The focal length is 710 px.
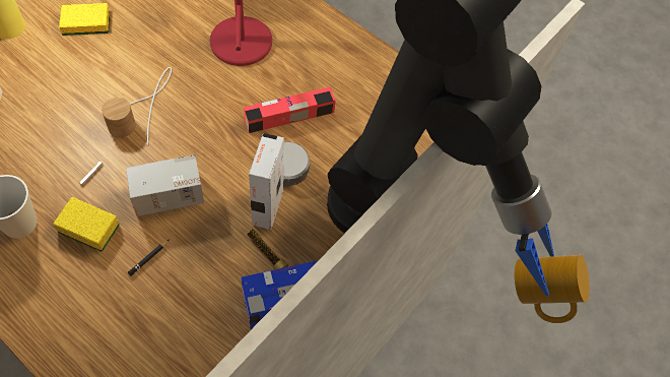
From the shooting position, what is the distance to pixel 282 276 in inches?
46.91

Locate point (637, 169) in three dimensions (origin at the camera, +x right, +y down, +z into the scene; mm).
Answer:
(1008, -65, 2412)

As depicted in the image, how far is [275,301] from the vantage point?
3.836 ft

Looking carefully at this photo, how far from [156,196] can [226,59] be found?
380 millimetres

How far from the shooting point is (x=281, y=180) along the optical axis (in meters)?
1.298

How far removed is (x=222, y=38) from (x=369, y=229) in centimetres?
75.9

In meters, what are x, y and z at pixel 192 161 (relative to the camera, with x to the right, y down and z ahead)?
(-0.265, -0.051, 1.296)

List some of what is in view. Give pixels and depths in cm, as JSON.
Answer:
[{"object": "pencil", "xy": [146, 258], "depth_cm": 126.2}, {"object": "box", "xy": [164, 185], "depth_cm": 126.7}]

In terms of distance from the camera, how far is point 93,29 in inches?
59.45

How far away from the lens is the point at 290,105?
4.622 feet

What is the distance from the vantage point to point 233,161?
138.7cm

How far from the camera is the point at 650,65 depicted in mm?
2645

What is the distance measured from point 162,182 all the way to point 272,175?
0.765 ft

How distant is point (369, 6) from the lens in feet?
8.857
